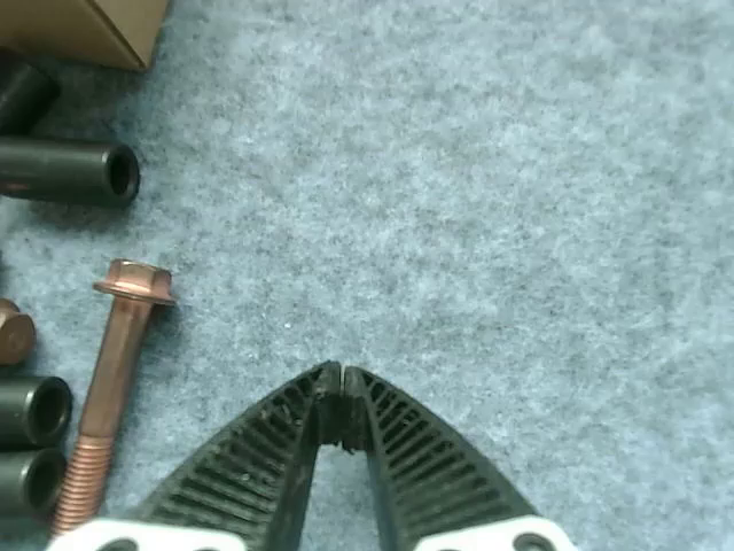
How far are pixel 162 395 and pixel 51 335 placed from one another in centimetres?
3.7

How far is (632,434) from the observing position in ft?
0.44

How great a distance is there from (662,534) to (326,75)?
0.15m

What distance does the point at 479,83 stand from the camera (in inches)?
6.00

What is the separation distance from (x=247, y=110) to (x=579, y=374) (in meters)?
0.12

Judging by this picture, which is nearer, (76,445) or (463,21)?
(76,445)

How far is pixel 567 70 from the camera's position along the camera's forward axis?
15.2 centimetres

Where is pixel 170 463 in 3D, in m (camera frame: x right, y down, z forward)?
(-0.056, 0.050, 0.139)

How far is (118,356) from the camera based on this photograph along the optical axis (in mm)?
134

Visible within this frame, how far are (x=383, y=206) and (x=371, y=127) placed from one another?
0.02 m

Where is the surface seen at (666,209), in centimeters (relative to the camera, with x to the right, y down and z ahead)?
(7.9, -1.8, 14.2)

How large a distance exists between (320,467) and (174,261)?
0.231 ft

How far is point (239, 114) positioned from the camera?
6.10 inches

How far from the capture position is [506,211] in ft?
0.47

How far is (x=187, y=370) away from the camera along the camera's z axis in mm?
142

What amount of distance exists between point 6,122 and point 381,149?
107 mm

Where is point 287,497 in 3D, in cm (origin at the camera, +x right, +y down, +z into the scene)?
(-1.5, 3.7, 8.7)

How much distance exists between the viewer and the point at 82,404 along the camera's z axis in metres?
0.14

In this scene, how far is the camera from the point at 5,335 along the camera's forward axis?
0.440ft
